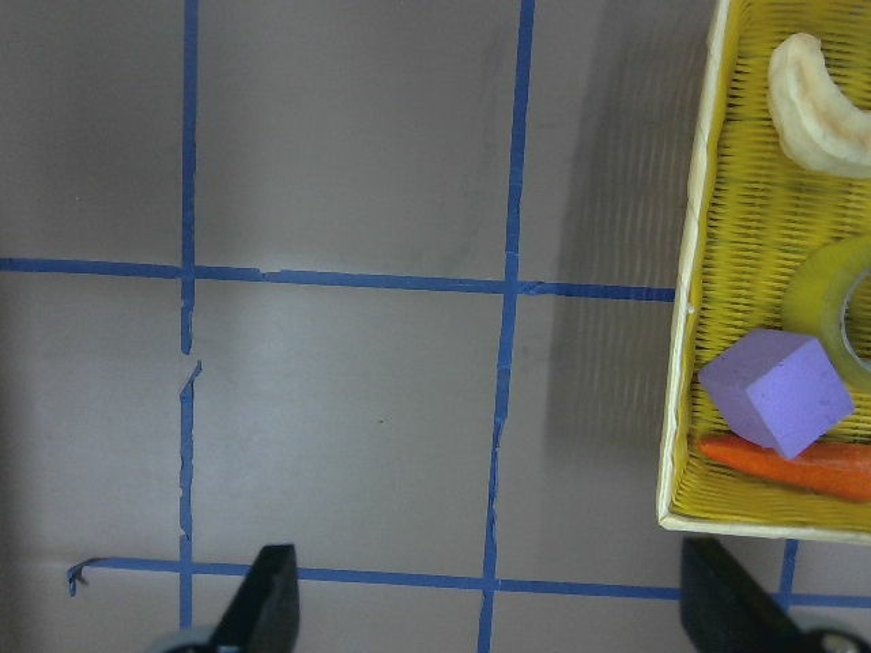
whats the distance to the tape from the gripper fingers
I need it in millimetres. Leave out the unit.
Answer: 376
